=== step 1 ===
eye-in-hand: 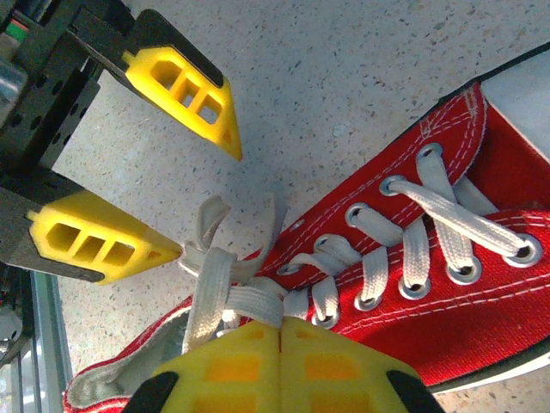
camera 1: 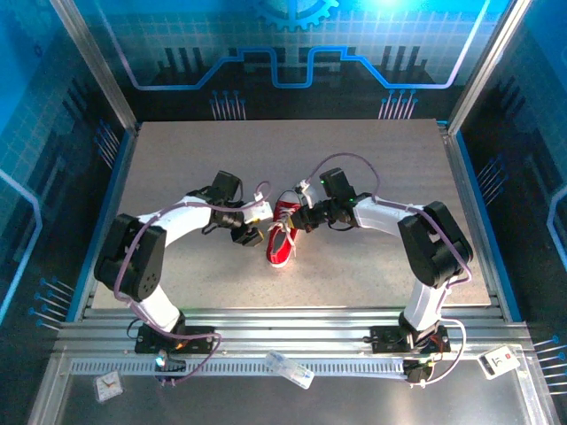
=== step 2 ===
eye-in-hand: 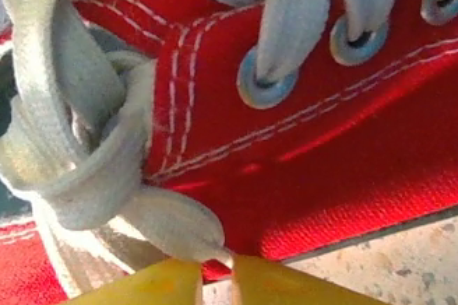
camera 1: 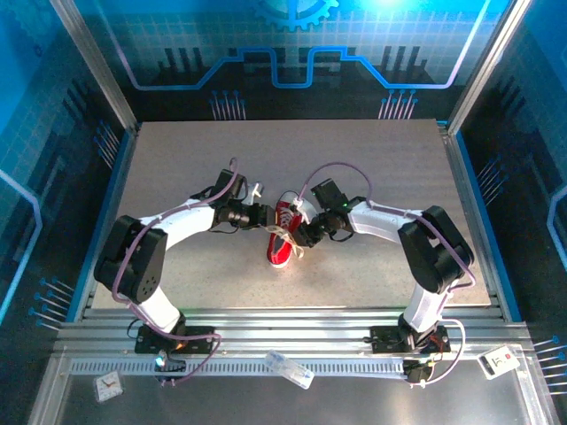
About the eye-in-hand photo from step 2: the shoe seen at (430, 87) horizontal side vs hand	Right
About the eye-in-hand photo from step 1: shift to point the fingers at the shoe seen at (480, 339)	2.4 in right and 0.3 in down
